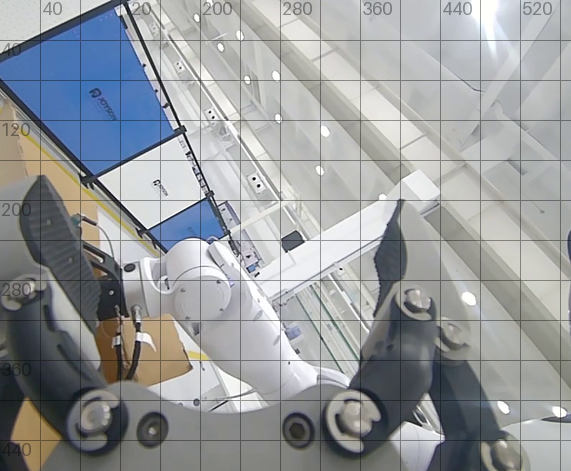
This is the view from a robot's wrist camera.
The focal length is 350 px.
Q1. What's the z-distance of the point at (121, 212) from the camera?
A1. Approx. 13ft.

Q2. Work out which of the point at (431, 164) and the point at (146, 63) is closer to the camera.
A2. The point at (146, 63).

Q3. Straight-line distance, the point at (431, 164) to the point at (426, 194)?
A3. Approx. 2ft.

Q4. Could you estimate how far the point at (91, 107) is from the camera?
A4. Approx. 9ft.

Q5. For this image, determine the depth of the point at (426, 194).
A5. Approx. 23ft.

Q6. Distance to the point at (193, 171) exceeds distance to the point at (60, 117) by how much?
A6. Approx. 5ft.

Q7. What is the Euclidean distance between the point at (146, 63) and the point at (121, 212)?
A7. Approx. 6ft.

